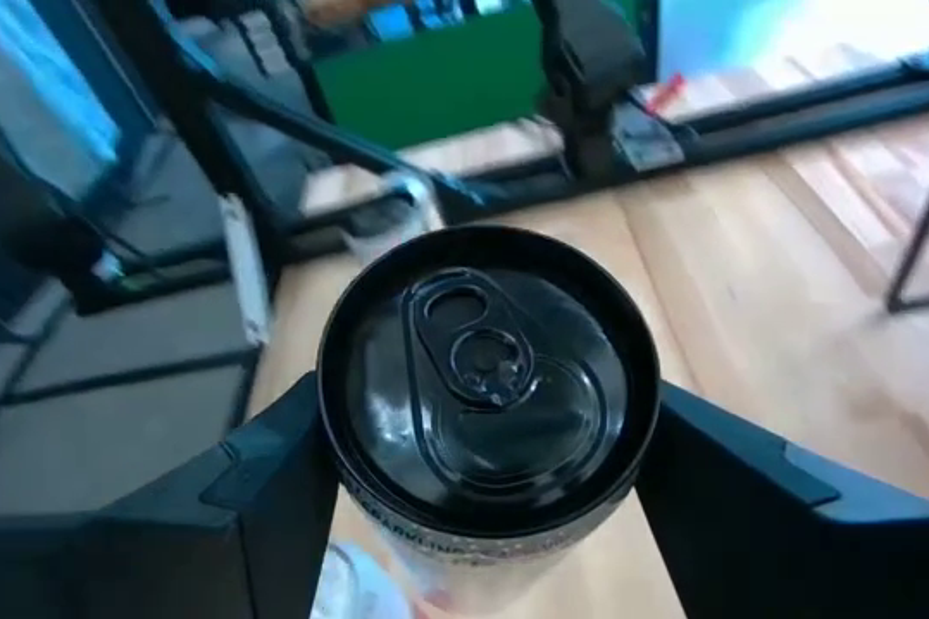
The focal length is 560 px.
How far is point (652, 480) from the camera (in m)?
0.093
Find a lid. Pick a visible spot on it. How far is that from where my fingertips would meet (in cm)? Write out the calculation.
Where the fingertips would meet: at (497, 404), depth ≈ 10.9 cm
Lid: at (486, 380), depth ≈ 8.5 cm
Ahead = object depth − fingertip depth = 8.5 − 10.9 = -2.4 cm
Right of the fingertips ≈ -0.4 cm
Down from the fingertips ≈ -0.8 cm
Distance = √(ahead² + right² + down²) = √((-2.4)² + (-0.4)² + (-0.8)²) = 2.6 cm
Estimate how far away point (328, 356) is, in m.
0.090
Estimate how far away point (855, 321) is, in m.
0.409
